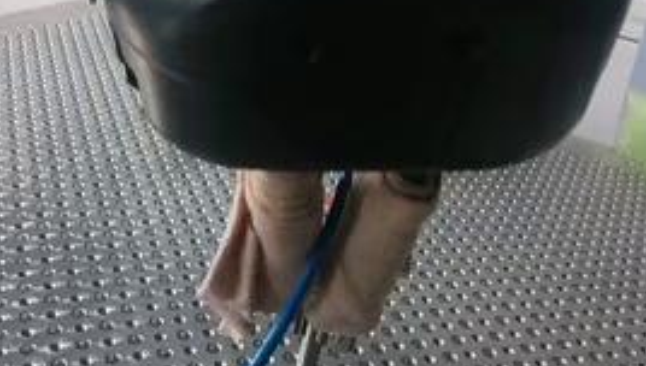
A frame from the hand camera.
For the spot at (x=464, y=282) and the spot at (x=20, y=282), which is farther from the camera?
the spot at (x=464, y=282)

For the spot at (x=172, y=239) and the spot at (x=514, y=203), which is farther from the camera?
the spot at (x=514, y=203)

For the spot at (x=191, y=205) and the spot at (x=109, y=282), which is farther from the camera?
the spot at (x=191, y=205)

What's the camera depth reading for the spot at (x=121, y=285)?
about 0.450 m

